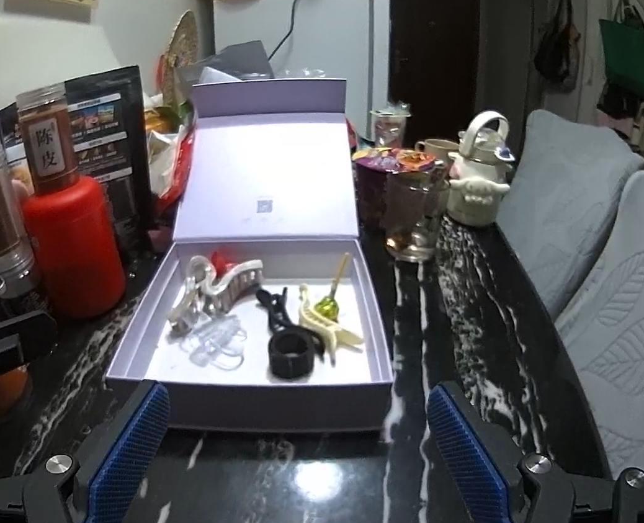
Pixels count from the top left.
What's the straight distance from point [234, 77] over to point [140, 319] (cm)? Number only.

48.3

From the camera, how far is point [371, 504] (cm)? Number only.

23.2

Find the depth of point [477, 311]. Use cm. Number only.

42.9

Tell me how far into the scene point [140, 319] sits, measured from the camera. Use cm. Number only.

32.9

For this image, is the camera closer to point [40, 118] or not, when compared with point [234, 77]?

yes

